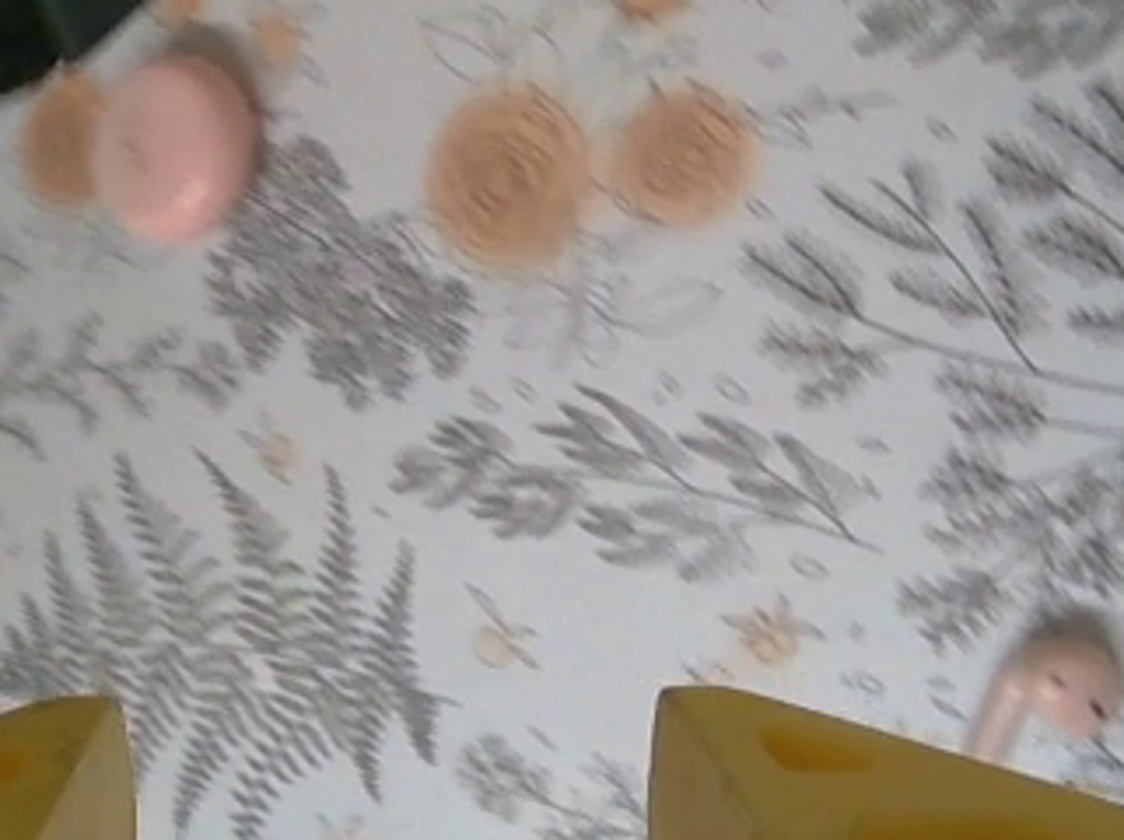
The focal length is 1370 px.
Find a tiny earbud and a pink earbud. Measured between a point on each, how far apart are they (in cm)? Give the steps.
Tiny earbud: pixel (1059, 680), depth ≈ 23.5 cm
Pink earbud: pixel (180, 131), depth ≈ 34.3 cm
Difference across the image ≈ 19.7 cm
Depth difference = 34.3 - 23.5 = 10.8 cm
Distance = √(difference across the image² + depth difference²) = √(19.7² + 10.8²) = 22.5 cm
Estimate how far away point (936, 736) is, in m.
0.25
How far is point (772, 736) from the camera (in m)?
0.08
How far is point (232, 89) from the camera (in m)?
0.35
